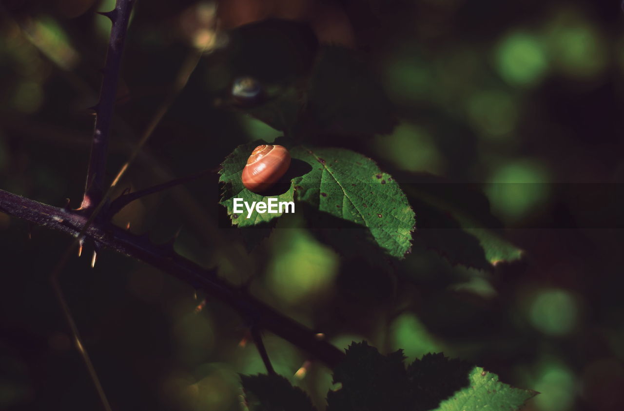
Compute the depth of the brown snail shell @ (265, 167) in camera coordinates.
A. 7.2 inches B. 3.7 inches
A. 7.2 inches
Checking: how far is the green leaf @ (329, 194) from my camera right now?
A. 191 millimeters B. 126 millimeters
A. 191 millimeters
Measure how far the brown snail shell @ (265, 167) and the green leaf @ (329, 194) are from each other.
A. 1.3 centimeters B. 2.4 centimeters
B. 2.4 centimeters
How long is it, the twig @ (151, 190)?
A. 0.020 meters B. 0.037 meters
B. 0.037 meters
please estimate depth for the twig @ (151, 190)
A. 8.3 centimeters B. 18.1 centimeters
B. 18.1 centimeters
